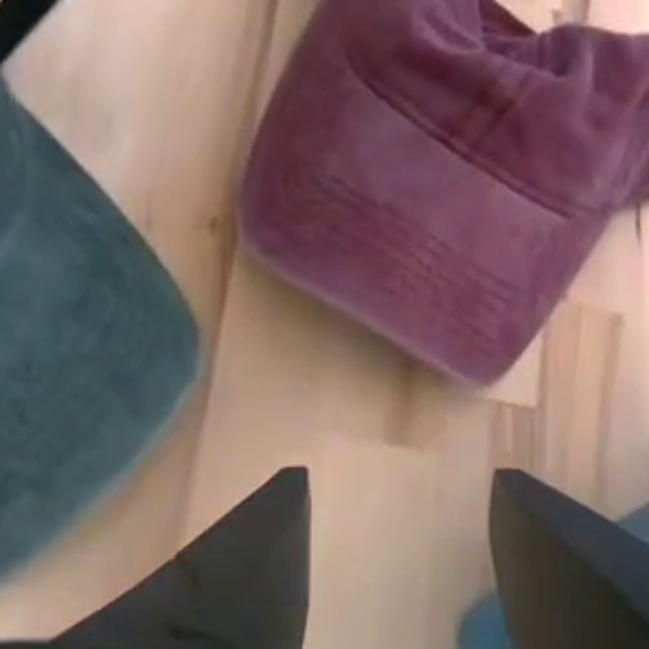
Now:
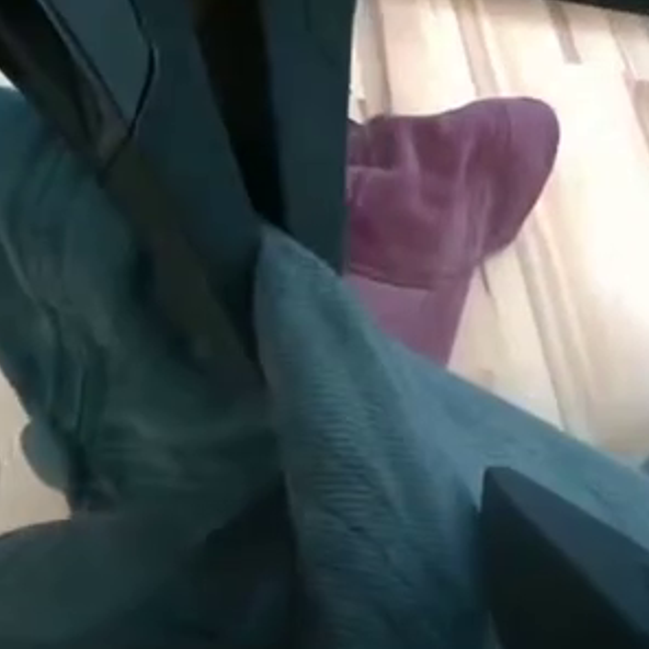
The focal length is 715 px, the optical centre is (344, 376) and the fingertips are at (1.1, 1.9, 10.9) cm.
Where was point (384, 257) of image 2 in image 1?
[528, 166]
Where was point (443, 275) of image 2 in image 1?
[582, 205]
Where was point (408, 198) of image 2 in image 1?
[572, 111]
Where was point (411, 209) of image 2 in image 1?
[571, 123]
